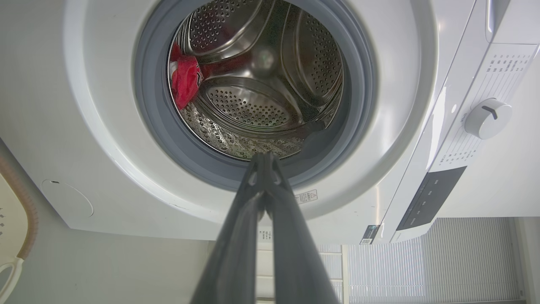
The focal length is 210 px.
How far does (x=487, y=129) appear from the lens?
0.907 ft

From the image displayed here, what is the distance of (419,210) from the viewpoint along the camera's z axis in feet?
1.301

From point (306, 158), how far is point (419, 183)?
196 mm

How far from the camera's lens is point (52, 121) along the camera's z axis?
1.028ft

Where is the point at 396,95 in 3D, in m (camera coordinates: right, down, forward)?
(0.178, -0.072, 0.286)

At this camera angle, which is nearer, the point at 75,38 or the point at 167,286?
the point at 75,38

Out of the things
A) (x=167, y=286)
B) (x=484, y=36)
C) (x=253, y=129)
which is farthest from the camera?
(x=167, y=286)

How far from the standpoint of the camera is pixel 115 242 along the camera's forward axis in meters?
0.657

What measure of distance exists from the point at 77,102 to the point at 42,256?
0.412m

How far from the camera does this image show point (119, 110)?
0.320m

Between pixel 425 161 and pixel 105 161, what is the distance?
529 millimetres

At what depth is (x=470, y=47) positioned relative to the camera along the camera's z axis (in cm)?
23.8

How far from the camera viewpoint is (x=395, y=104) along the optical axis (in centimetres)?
29.3

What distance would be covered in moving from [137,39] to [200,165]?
0.694ft

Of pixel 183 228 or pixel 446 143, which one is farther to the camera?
pixel 183 228

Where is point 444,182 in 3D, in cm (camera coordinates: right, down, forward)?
(31.6, 6.4, 36.4)

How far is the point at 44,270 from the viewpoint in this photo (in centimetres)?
44.0

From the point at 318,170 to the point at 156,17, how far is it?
1.049 ft

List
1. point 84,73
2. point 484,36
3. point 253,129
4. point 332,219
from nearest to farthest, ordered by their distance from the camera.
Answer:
point 484,36 → point 84,73 → point 332,219 → point 253,129

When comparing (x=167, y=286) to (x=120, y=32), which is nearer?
(x=120, y=32)

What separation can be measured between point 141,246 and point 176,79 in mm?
723

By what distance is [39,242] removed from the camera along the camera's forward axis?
1.418ft

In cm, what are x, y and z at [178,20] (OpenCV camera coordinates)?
(-10.9, -15.4, 24.8)
